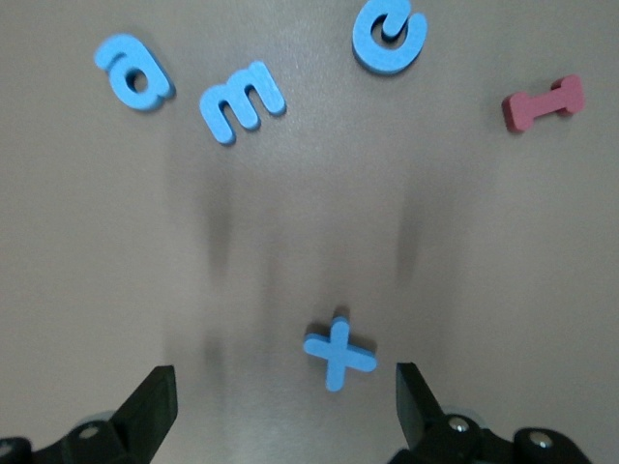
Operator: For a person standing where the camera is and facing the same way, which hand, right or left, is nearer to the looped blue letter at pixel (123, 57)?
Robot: left
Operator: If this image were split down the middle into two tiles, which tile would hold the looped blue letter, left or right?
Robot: left
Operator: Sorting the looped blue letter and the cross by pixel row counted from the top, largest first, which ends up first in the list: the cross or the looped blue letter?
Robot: the cross
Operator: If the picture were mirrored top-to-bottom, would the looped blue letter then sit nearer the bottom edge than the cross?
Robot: yes
